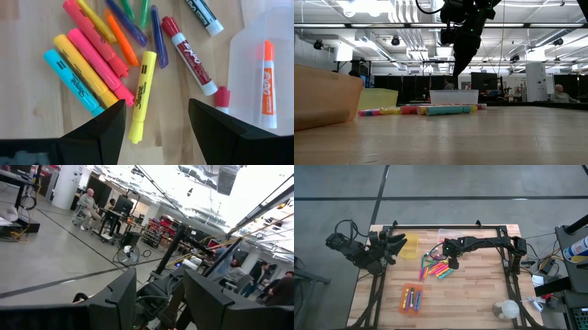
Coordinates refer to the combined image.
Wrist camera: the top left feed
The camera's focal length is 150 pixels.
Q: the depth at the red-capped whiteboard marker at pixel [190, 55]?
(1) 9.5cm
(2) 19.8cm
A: (2) 19.8cm
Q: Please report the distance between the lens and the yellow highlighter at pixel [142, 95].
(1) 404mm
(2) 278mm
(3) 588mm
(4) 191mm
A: (4) 191mm
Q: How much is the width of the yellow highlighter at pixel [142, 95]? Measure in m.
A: 0.017m.
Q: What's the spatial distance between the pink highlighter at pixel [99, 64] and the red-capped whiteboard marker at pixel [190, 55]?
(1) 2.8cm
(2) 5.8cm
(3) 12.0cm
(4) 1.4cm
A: (3) 12.0cm
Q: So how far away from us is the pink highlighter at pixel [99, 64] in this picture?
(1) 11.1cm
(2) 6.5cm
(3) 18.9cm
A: (3) 18.9cm
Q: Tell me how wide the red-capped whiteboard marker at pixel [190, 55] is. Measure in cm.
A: 1.7cm.
